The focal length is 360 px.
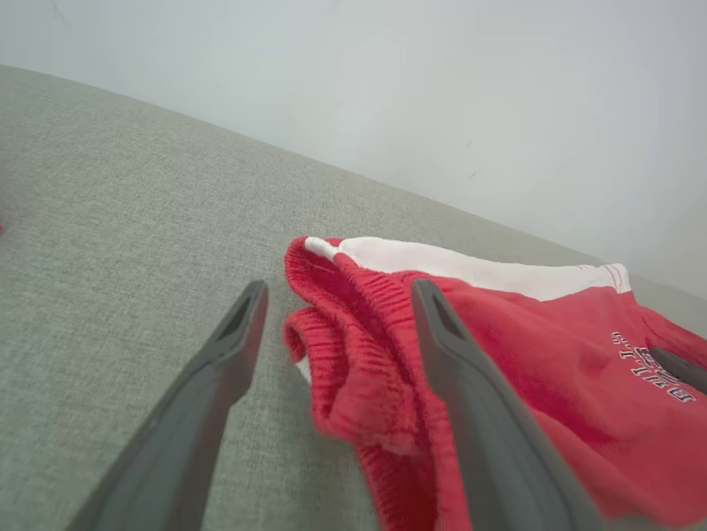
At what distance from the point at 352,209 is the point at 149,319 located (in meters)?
0.18

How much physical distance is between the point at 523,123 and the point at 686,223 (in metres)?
0.38

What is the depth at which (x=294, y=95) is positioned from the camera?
1.674ft

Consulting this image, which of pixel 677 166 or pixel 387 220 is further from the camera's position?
pixel 677 166

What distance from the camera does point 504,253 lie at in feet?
1.14

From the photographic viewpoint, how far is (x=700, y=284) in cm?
72.3

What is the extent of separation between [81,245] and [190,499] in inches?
6.23

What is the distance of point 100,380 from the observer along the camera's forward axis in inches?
4.96

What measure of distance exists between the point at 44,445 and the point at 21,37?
1.996 feet

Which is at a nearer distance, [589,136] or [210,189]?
[210,189]

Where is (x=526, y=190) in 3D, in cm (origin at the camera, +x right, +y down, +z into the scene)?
(28.1, -12.0, 59.9)

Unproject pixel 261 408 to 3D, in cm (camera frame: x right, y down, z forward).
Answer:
(-3.7, 5.8, 14.1)

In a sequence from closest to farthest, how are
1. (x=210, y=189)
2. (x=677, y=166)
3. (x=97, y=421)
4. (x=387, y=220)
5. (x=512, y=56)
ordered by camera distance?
(x=97, y=421)
(x=210, y=189)
(x=387, y=220)
(x=512, y=56)
(x=677, y=166)

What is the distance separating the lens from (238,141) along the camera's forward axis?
1.059ft

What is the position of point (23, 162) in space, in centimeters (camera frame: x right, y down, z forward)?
(-19.5, -6.1, 20.0)

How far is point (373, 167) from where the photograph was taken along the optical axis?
1.876ft

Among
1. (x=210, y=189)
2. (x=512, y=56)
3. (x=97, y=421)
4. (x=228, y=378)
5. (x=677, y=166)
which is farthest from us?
(x=677, y=166)

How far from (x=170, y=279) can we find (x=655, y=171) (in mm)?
722

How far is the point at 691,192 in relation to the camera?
60.8 centimetres

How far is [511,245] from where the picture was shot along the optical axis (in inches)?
14.71

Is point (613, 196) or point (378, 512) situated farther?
point (613, 196)

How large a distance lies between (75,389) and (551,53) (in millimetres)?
609

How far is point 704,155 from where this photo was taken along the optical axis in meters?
0.57
